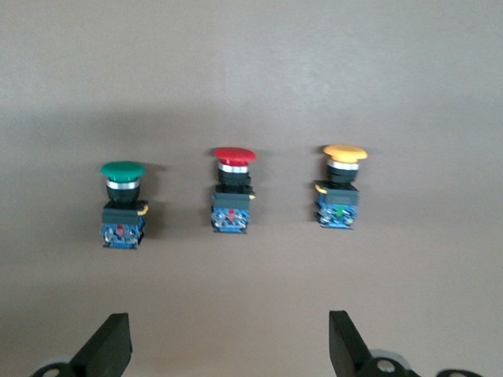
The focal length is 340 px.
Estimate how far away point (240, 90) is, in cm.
31.6
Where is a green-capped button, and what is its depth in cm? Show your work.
Location: (122, 171)
Edge pixels: (102, 172), (145, 172)
Span in the image = 145 - 102 = 43 px
Real span ≈ 3.7 cm
Distance = focal length × real span / span in the image = 340 × 3.7 / 43 = 29.3 cm
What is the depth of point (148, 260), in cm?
35.5
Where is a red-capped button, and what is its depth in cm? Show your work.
Location: (237, 157)
Edge pixels: (216, 156), (255, 156)
Span in the image = 255 - 216 = 39 px
Real span ≈ 3.6 cm
Distance = focal length × real span / span in the image = 340 × 3.6 / 39 = 31.4 cm
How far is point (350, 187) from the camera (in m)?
0.328
